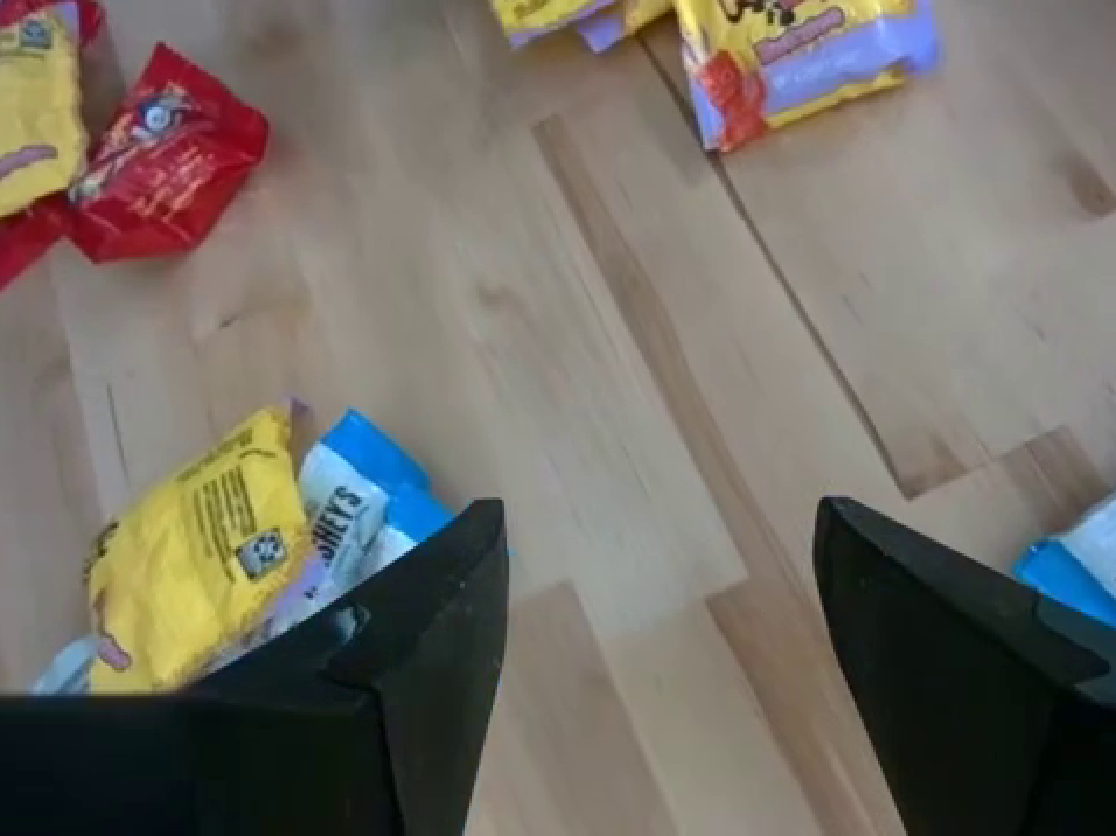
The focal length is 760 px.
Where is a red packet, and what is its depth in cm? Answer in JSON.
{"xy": [180, 148], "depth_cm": 25.2}
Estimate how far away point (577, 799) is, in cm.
19.1
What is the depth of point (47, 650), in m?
0.233
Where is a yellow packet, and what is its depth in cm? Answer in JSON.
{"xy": [201, 554], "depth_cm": 19.4}
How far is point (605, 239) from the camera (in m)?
0.228
